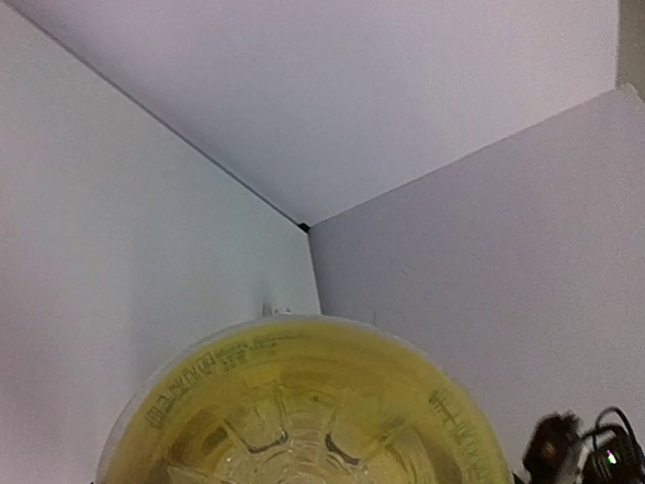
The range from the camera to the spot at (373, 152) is 800 mm.
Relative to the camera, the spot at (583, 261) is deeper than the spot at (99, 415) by 355 mm.
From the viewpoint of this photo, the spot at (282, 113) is 666 mm away.
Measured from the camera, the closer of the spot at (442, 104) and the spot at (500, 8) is the spot at (500, 8).
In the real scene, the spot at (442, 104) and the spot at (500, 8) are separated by 240 mm, point to point.
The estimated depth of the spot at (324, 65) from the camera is 590 mm.
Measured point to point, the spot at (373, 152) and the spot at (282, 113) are 234 mm apart.
